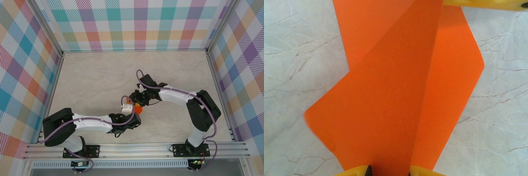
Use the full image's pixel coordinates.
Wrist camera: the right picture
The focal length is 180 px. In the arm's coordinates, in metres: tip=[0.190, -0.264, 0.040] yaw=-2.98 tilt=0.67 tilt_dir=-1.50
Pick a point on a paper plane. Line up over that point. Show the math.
Paper plane: at (397, 99)
Spot straight below the gripper: (387, 174)
Gap right in the image ≈ 0.004 m
Gap up in the image ≈ 0.037 m
Image right, in the arm's axes = (cos(yaw), sin(yaw)) = (cos(-2.98), sin(-2.98)) = (-0.987, -0.161)
Image up, in the arm's axes = (-sin(yaw), cos(yaw)) = (0.161, -0.987)
Move = gap right * image right + gap up * image up = 0.004 * (-0.987, -0.161) + 0.037 * (0.161, -0.987) = (0.002, -0.037) m
Goal = tip + move = (0.190, -0.264) + (0.002, -0.037) = (0.192, -0.301) m
Length of the move = sqrt(0.002^2 + (-0.037)^2) = 0.037 m
Already lined up (within 0.02 m)? 0.037 >= 0.02, so no
